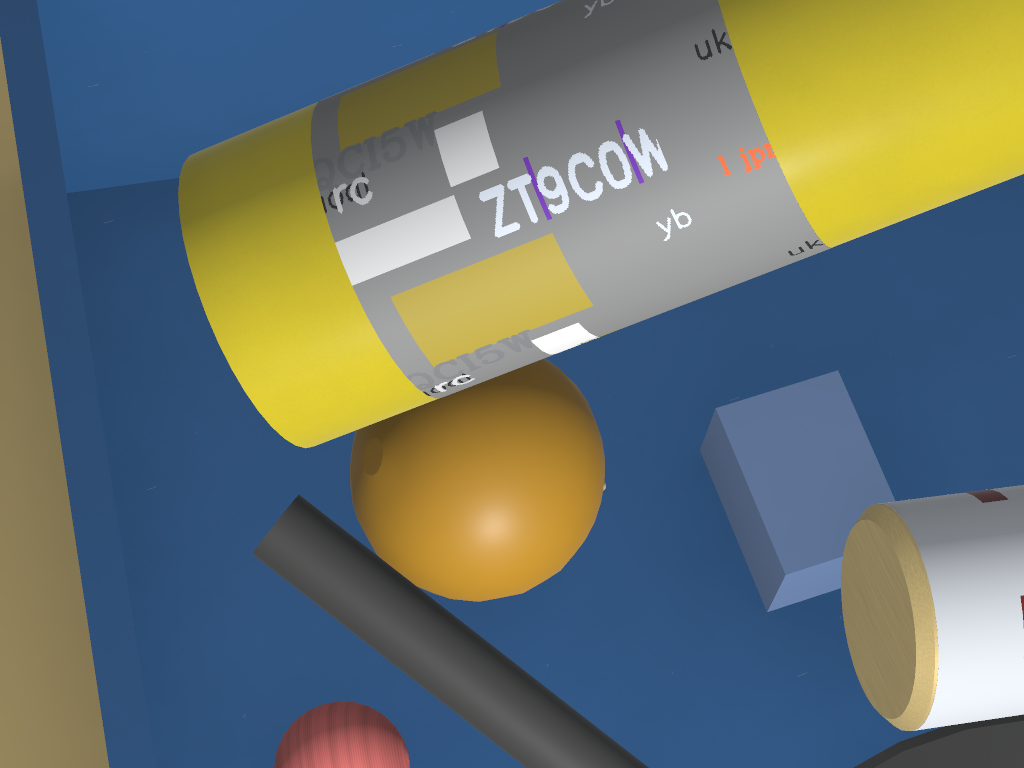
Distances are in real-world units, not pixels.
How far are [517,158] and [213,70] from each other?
0.582 ft

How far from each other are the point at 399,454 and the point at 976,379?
0.223 meters

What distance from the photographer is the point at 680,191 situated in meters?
0.738

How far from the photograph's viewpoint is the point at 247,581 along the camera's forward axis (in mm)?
896

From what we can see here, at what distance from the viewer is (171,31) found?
864 mm

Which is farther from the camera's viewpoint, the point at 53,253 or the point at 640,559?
the point at 640,559

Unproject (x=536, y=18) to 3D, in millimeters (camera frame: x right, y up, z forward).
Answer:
(6, 96, 766)

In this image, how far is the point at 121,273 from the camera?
0.934 meters

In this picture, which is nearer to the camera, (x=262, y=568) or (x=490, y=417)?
(x=490, y=417)

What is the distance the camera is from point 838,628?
90.6cm

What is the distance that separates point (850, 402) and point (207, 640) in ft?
0.693

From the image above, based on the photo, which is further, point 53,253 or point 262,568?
point 262,568

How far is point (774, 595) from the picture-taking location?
0.893m

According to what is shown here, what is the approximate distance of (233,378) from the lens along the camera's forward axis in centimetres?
92.3

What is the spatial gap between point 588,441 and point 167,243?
0.185m

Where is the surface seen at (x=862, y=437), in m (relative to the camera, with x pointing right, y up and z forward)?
(0.108, -0.016, 0.895)

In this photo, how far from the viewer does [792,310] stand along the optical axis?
949 millimetres

